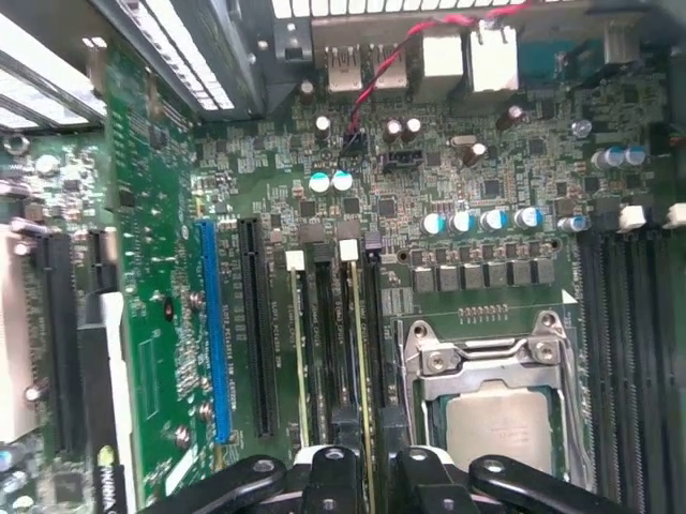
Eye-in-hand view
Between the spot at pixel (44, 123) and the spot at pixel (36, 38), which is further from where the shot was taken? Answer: The spot at pixel (44, 123).
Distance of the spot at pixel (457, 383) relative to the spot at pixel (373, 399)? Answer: Roughly 1.4 inches.
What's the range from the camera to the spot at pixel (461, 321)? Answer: Roughly 7.1 inches.
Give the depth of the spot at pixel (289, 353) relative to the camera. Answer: Roughly 7.0 inches.
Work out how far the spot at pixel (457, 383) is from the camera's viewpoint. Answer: Roughly 6.9 inches.
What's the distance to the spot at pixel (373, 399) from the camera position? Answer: Roughly 6.9 inches.
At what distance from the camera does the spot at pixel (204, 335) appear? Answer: Roughly 6.4 inches.
